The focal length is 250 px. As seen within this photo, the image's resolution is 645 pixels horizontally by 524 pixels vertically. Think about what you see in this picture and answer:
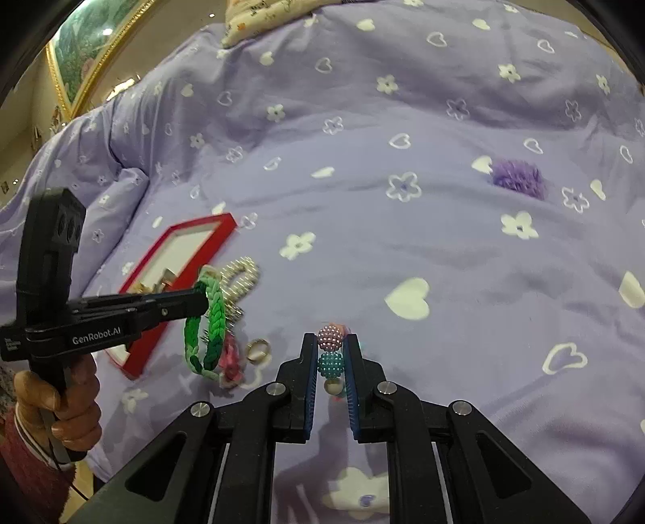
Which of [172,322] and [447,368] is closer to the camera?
[447,368]

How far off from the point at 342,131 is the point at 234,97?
0.28m

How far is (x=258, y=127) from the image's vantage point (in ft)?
1.55

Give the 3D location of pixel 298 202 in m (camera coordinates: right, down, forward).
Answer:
(-0.041, -0.105, 0.341)

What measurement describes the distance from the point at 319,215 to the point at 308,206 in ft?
0.09

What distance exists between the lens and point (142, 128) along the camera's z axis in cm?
52.5

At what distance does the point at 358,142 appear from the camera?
15.22 inches

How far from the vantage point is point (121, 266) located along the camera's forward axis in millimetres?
481

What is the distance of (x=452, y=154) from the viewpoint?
305 millimetres

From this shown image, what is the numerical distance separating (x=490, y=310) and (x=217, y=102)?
66.0 cm

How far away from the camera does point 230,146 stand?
50.7cm

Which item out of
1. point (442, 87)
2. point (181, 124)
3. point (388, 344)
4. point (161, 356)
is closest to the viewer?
point (388, 344)

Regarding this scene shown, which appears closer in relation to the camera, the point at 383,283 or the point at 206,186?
the point at 383,283

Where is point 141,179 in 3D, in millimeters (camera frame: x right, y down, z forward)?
(-663, -346, 651)

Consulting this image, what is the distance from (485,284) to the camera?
0.17 m

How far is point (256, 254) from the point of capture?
30.5 cm

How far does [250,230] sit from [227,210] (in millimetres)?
128
